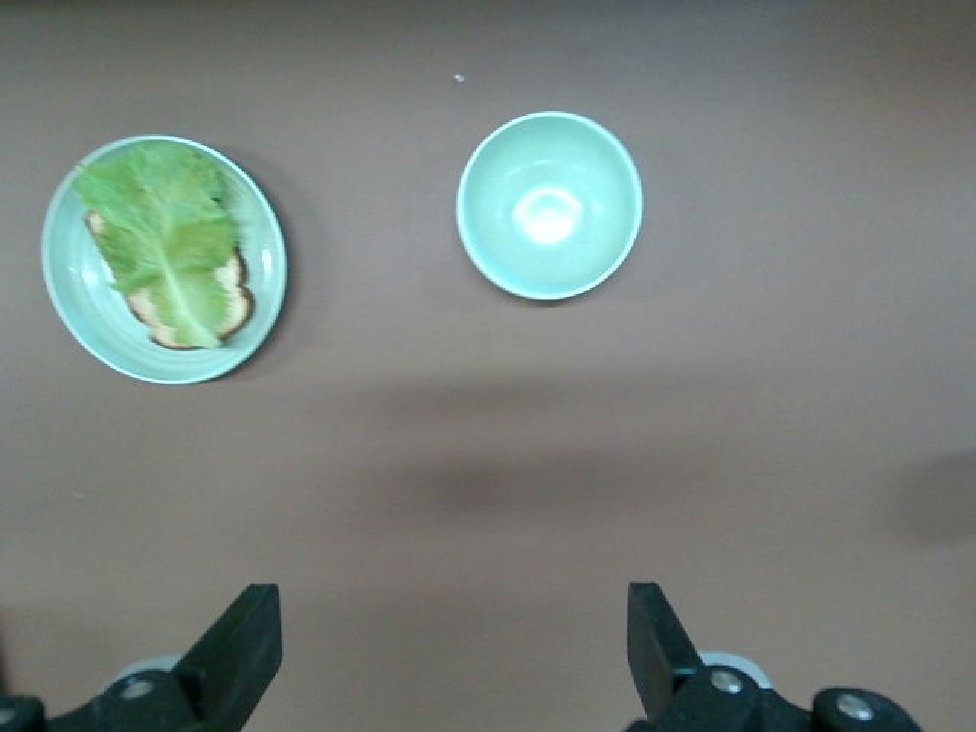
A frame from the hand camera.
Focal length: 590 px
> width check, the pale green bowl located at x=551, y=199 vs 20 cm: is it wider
no
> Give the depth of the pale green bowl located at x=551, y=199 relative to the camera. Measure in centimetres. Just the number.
47.2
